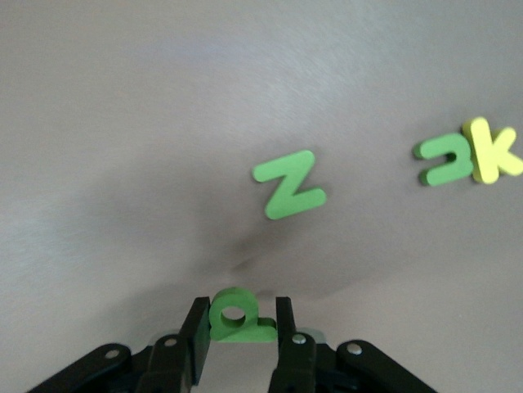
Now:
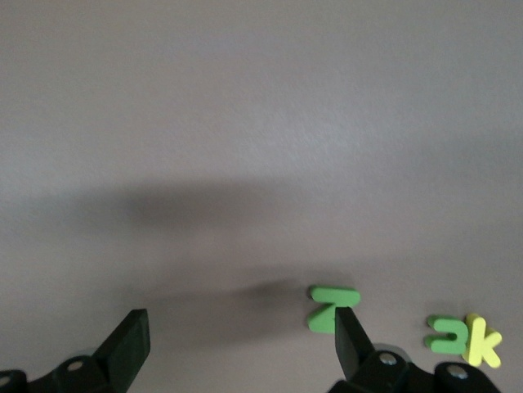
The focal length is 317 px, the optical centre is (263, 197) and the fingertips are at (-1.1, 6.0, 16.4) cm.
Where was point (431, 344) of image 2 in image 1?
[427, 178]
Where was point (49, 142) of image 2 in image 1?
out of view
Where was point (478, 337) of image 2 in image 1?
[484, 145]
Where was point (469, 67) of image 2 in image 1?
out of view
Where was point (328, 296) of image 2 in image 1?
[273, 169]
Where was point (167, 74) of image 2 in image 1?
out of view
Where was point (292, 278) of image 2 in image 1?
[227, 167]
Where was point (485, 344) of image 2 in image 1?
[497, 149]
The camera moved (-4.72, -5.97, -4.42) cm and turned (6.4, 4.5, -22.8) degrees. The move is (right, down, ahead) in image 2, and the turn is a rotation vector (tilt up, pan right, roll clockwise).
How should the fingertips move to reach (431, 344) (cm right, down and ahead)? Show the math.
Match in image 1: (427, 178)
Lens distortion: small
With the camera's turn undone = (427, 178) rotated by (-6.4, -4.5, 22.8) degrees = (387, 271)
Parallax in y = 271 - 344 = -73 px
Pixels from centre = 271 - 197 = 74 px
Depth = (focal length * move down - pixels from centre * move ahead) / parallax = (317 * (-5.97) - 74 * (-4.42)) / (-73) = (-1892.49 - (-327.08)) / (-73) = -1565.41 / (-73) = 21.4 cm
Right of the camera ~ 11.5 cm
Down from the camera ~ 10.0 cm
Offset = (right, down, depth) - fingertips = (11.5, 10.0, 21.4) - (-1.1, 6.0, 16.4) = (12.6, 4.0, 5.0) cm
Between the fingers? no
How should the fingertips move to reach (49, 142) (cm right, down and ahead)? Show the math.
Match in image 1: out of view, so can't triangulate
Depth ~ 19.6 cm
Right of the camera ~ -13.4 cm
Down from the camera ~ -3.5 cm
Offset = (right, down, depth) - fingertips = (-13.4, -3.5, 19.6) - (-1.1, 6.0, 16.4) = (-12.3, -9.5, 3.2) cm
Between the fingers? no
